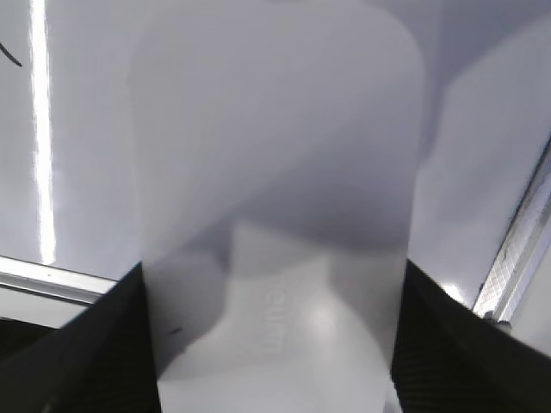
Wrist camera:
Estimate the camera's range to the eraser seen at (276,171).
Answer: Relative to the camera, the eraser seen at (276,171) sits at a depth of 8.6cm.
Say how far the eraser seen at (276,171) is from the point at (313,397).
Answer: In the real scene, the eraser seen at (276,171) and the point at (313,397) are separated by 6.1cm, point to point.
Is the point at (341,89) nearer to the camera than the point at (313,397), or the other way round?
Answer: Between the point at (341,89) and the point at (313,397), the nearer to the camera turns out to be the point at (341,89).
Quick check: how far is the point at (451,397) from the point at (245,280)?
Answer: From the point at (451,397) to the point at (245,280) it is 4.5cm.
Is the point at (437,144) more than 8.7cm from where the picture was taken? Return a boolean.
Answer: true
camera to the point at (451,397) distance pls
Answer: The photo places the point at (451,397) at a depth of 7.4cm.
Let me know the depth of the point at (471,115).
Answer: Measured from the camera, the point at (471,115) is 17.6cm away.
